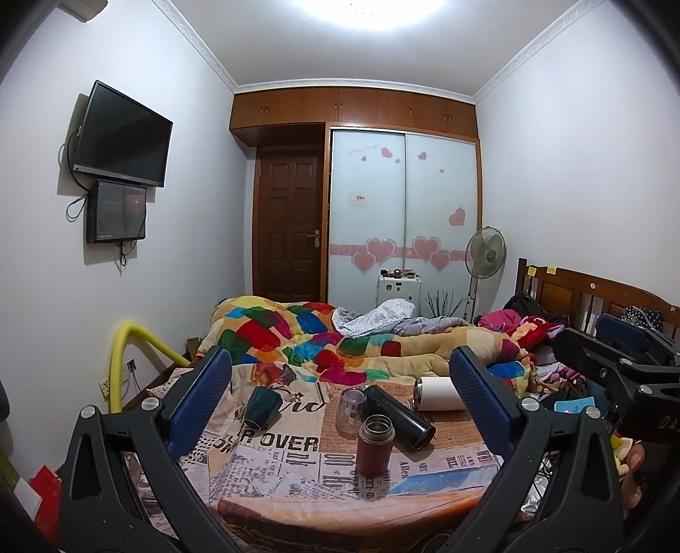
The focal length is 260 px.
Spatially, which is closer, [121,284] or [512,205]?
[121,284]

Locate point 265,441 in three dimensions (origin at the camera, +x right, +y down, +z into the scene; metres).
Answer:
(-0.158, 0.353, 0.455)

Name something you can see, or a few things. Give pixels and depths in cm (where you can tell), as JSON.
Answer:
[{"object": "dark green cup", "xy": [262, 406], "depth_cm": 49.7}, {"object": "clear plastic cup", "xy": [351, 411]}, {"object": "white tumbler", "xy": [440, 394], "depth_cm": 52.0}, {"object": "black flask", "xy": [400, 419], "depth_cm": 46.3}, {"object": "maroon flask", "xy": [375, 445], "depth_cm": 34.6}]

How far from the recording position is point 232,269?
107.79 inches

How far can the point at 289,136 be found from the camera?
101.28 inches

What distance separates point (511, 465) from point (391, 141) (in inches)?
104.17

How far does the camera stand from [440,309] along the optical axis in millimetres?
2447

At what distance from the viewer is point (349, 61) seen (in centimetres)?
175.3

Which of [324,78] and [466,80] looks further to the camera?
[324,78]

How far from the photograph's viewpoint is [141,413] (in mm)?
61

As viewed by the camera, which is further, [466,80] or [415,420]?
[466,80]

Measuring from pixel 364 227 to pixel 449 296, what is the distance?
108.4cm

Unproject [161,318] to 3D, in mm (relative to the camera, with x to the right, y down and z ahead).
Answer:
(-1197, 298, 1430)

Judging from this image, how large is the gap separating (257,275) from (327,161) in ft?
5.335

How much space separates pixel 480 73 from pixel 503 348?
2327 mm

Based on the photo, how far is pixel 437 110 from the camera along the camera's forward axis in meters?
2.179

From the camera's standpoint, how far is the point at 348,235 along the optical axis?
2435 millimetres

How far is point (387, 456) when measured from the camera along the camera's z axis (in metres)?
0.363
